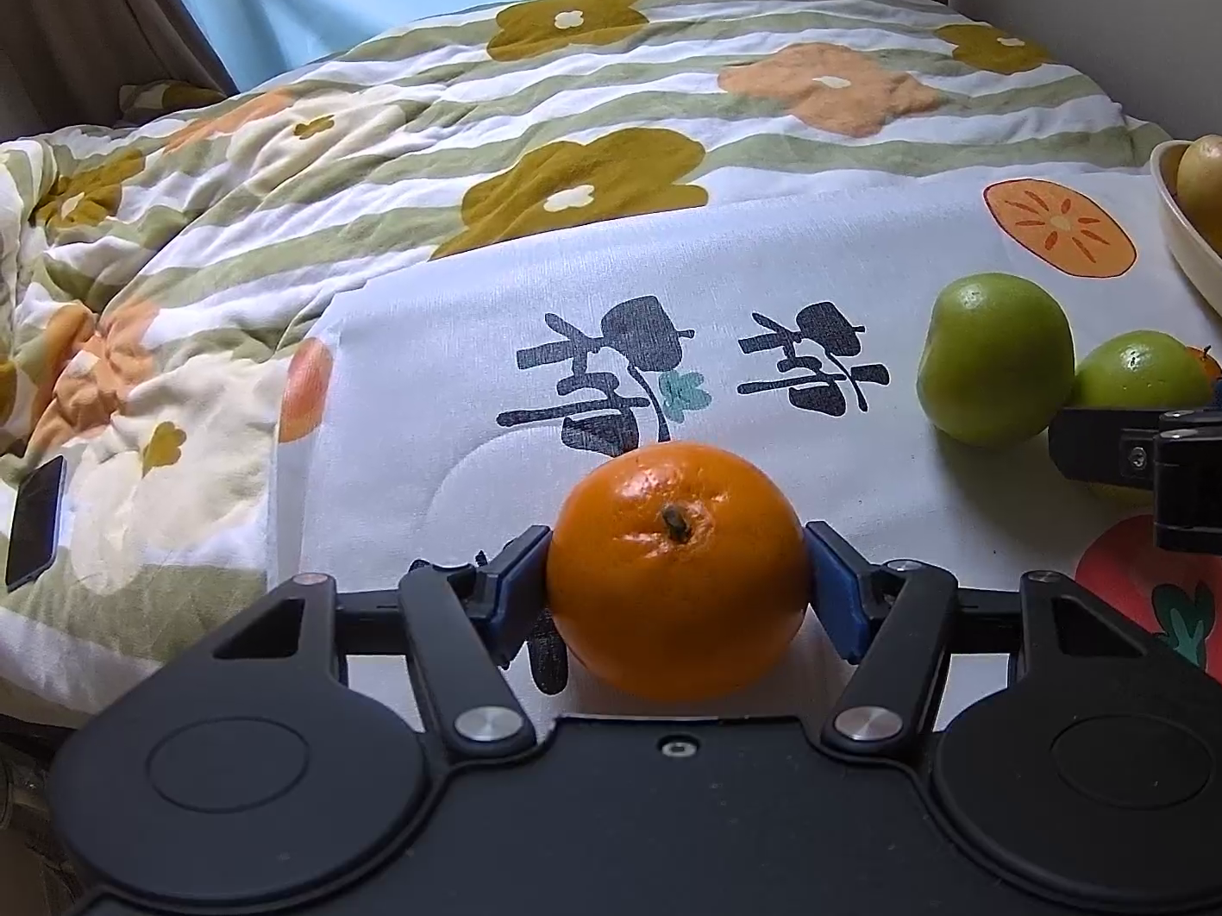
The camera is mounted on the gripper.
deeper of the bowl at pixel (1214, 279) and the large orange at pixel (678, 563) ... the bowl
the large orange at pixel (678, 563) grasp width ... 54 mm
